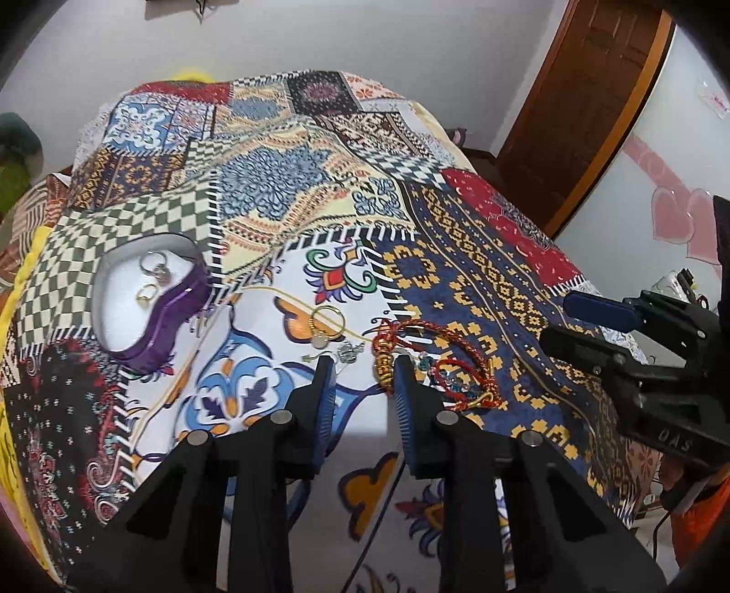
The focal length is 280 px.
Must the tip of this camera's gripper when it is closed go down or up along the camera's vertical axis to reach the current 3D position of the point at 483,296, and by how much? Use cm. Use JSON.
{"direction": "up", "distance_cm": 3.3}

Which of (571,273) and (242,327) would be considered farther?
(571,273)

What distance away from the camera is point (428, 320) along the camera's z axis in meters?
0.160

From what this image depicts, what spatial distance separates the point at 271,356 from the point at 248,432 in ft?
0.211

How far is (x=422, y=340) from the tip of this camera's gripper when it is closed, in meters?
0.039

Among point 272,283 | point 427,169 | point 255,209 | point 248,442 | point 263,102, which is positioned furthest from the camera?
point 263,102

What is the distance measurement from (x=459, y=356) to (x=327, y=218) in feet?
0.426

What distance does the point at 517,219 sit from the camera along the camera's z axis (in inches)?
11.41

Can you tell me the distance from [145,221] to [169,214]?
0.028 metres

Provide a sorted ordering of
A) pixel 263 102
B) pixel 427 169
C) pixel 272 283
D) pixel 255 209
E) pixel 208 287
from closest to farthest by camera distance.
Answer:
1. pixel 272 283
2. pixel 208 287
3. pixel 255 209
4. pixel 427 169
5. pixel 263 102

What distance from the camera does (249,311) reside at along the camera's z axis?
15.0 centimetres

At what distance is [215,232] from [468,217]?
0.815 feet

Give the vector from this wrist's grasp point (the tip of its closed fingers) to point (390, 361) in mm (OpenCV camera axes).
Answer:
(13, -1, 9)

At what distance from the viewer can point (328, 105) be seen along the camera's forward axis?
1.714 ft

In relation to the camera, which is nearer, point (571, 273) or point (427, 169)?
point (571, 273)

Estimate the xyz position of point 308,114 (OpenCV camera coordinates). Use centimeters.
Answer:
(-12.1, -38.1, 49.8)

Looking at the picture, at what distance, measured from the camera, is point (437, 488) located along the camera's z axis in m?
0.096

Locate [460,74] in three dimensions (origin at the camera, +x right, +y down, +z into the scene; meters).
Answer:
(0.574, -1.335, 1.242)

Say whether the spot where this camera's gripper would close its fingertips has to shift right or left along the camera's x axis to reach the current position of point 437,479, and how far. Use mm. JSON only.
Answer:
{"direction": "right", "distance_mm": 32}

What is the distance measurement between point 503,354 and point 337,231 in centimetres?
13.6

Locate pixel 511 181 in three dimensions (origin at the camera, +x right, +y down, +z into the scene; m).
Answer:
(1.090, -0.843, 1.767)

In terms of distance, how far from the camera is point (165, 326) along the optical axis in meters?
0.148

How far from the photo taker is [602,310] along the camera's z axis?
0.131 metres

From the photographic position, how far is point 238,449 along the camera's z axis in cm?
6.3

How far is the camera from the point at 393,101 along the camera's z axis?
1.772 feet
